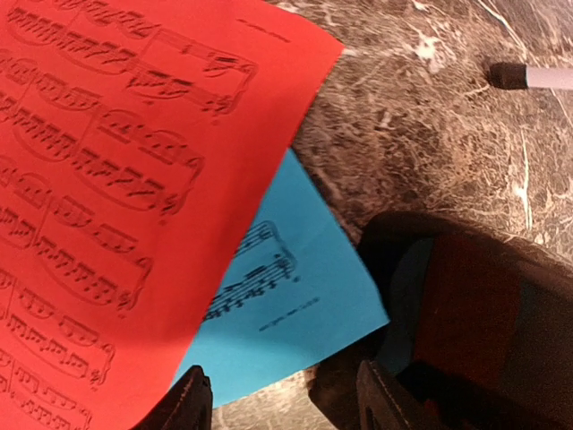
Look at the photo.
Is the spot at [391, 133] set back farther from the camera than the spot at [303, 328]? Yes.
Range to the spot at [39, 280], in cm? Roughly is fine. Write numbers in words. Eleven centimetres.
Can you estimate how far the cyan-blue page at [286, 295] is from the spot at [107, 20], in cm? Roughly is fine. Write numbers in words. Sixteen centimetres.
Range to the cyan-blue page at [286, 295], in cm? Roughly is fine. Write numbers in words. Twelve centimetres.
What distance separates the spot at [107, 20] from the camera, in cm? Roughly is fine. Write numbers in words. Eleven centimetres.
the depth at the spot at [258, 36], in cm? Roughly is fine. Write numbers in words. Twelve centimetres.
